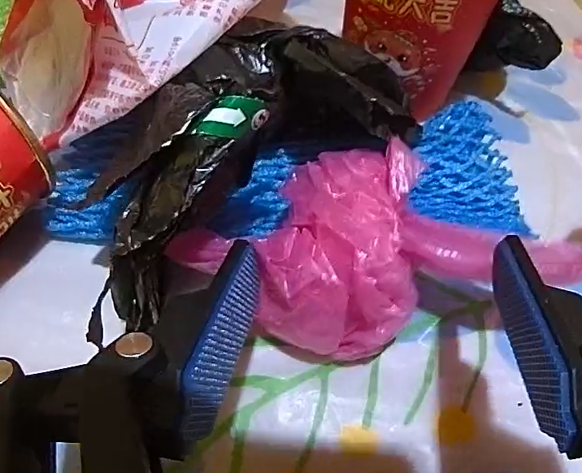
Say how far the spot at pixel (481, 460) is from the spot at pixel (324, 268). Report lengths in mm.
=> 78
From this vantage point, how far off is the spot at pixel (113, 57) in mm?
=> 133
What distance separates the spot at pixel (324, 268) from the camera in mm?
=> 123
